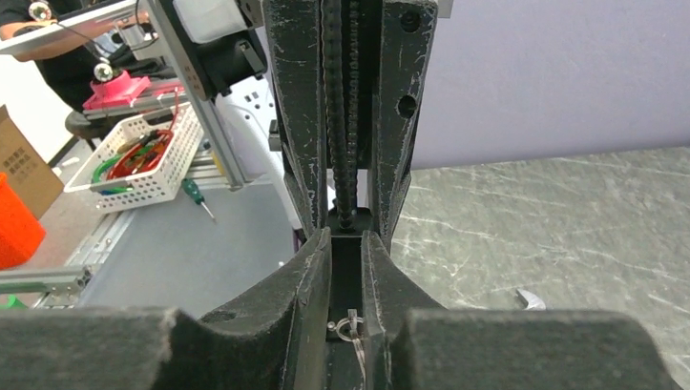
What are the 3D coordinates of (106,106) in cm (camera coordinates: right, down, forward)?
(-72.8, -27.1, 128.0)

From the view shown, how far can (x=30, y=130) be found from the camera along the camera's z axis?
2.61 meters

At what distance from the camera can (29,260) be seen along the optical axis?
2.18 m

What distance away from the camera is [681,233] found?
0.58 m

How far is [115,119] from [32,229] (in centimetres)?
134.1

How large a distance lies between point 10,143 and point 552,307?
280.0cm

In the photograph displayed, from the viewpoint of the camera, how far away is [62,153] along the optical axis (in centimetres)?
283.6

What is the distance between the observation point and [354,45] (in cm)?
16.1

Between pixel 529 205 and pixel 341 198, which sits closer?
pixel 341 198

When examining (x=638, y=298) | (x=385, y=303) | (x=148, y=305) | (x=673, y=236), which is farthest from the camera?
(x=148, y=305)

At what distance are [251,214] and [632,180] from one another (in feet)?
2.23

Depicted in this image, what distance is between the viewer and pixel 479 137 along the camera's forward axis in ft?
2.54

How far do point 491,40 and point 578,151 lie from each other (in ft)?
0.97

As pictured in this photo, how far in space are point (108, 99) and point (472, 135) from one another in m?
1.10

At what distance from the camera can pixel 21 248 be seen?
2153mm

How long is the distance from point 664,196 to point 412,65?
2.237 ft

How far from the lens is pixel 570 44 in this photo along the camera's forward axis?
64.5 centimetres

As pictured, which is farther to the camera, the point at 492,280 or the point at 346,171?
the point at 492,280

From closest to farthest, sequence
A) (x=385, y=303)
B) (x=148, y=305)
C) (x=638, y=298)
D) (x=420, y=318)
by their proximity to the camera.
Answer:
(x=420, y=318), (x=385, y=303), (x=638, y=298), (x=148, y=305)

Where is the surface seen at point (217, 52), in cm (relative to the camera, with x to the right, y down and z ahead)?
(-15.2, -16.9, 49.4)

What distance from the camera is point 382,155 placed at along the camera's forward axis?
17.0 cm

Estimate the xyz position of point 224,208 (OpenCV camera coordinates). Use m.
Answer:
(-0.237, 0.026, 0.829)

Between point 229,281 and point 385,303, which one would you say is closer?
point 385,303
